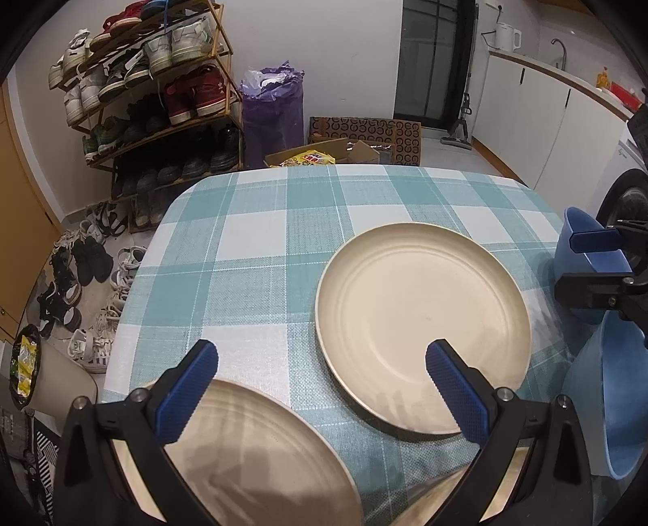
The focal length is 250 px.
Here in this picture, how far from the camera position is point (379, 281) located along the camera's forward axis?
221 mm

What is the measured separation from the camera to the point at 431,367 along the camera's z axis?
0.342 feet

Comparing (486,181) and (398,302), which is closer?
(398,302)

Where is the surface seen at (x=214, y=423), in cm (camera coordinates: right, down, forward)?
(-7.7, 11.1, 14.1)

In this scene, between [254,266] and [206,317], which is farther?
[254,266]

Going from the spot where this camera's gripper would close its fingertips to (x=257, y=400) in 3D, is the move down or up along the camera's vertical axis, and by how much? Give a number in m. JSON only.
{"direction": "down", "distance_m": 0.052}

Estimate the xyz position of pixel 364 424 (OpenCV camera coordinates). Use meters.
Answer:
(0.030, 0.111, 0.150)

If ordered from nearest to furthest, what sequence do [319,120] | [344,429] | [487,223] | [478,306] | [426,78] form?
[344,429] → [478,306] → [487,223] → [319,120] → [426,78]

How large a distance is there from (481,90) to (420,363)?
2.072 m

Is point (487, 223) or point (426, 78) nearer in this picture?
point (487, 223)

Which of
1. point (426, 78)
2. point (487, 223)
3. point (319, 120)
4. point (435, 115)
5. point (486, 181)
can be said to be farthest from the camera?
point (435, 115)

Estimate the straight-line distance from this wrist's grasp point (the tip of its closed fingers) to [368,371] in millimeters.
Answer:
69

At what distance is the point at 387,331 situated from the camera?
19.7 centimetres

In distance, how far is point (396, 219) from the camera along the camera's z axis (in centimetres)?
28.7

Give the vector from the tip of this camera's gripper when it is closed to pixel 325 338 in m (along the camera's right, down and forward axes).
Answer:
(0.002, 0.014, 0.040)

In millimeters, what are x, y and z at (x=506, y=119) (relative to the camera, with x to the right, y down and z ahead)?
(1237, -1003, 1099)

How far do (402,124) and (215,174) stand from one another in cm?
79.4

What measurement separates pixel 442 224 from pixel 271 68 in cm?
80.1

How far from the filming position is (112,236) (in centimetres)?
93.0

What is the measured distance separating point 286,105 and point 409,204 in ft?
1.773

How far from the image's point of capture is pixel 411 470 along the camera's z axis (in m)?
0.124

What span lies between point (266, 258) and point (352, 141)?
86.3 centimetres

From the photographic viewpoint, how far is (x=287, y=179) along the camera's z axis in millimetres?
341

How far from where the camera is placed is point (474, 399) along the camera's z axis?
6.6 centimetres

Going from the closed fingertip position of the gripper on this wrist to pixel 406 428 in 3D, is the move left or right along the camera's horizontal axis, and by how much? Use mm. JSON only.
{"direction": "right", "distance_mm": 53}

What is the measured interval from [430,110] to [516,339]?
188.8cm

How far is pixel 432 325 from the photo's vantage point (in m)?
0.199
